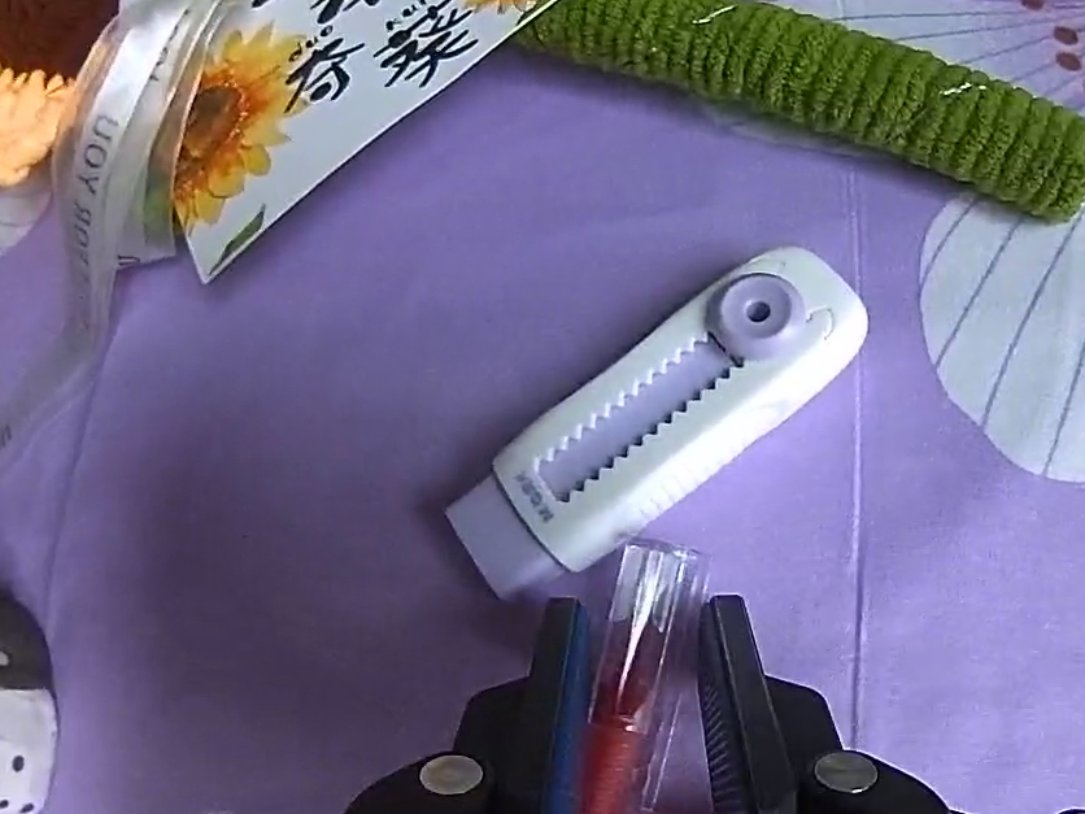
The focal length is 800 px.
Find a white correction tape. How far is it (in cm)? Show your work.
Pixel: (675, 410)
Endpoints: (473, 561), (844, 279)
Apparent size = √((844 - 473)² + (561 - 279)²) = 466 px
Physical size ≈ 7.8 cm
Depth = focal length · physical size / apparent size = 800 · 7.8 / 466 = 13.4 cm
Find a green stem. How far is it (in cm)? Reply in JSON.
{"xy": [844, 86], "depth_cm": 14.0}
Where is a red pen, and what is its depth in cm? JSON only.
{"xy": [623, 761], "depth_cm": 11.7}
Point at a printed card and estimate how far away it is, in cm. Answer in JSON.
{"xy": [351, 47], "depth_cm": 16.5}
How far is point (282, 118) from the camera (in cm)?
16.4
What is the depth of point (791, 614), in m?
0.127
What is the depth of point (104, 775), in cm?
14.4
